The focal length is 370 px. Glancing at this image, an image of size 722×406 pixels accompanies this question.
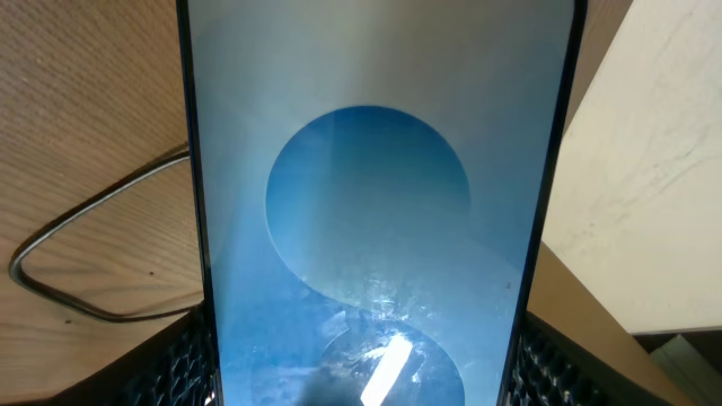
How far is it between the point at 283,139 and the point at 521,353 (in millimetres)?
76

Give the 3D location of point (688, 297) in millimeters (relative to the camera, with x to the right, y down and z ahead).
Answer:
(533, 154, 595)

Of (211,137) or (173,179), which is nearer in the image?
(211,137)

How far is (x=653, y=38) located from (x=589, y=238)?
0.474 meters

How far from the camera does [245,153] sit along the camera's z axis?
0.077 metres

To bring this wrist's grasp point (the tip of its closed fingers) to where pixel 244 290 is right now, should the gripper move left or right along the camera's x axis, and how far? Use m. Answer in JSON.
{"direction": "left", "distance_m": 0.027}

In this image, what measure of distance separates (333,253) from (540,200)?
4.6 cm

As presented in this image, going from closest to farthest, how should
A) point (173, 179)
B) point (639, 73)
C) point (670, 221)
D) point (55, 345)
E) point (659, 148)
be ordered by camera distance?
point (173, 179)
point (55, 345)
point (639, 73)
point (659, 148)
point (670, 221)

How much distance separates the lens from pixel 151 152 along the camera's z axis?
0.687 feet

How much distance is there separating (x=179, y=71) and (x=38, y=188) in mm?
98

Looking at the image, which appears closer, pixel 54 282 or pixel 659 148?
pixel 54 282

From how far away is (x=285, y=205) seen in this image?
8.0 centimetres

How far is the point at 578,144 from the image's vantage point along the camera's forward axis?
60.2cm

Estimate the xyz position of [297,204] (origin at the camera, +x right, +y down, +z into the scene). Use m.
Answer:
(-0.014, 0.000, 0.080)

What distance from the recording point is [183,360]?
0.277 ft

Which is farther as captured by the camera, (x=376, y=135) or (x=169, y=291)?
(x=169, y=291)

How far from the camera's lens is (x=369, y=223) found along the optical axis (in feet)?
0.262

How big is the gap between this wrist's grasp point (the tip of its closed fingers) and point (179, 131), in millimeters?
171

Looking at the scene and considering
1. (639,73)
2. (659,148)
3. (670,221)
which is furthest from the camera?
(670,221)

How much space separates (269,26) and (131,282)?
30.1cm

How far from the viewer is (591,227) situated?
716 millimetres

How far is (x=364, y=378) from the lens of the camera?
0.093 m

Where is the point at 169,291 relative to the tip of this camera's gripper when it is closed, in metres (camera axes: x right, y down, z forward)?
(-0.179, 0.048, 0.243)

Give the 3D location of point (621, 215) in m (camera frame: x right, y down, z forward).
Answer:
(0.433, 0.021, 0.613)

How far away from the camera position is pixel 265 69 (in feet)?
0.237

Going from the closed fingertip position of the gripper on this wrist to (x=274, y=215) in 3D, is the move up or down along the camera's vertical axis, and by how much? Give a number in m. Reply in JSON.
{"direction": "up", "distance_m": 0.031}

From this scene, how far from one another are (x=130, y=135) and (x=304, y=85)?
165 millimetres
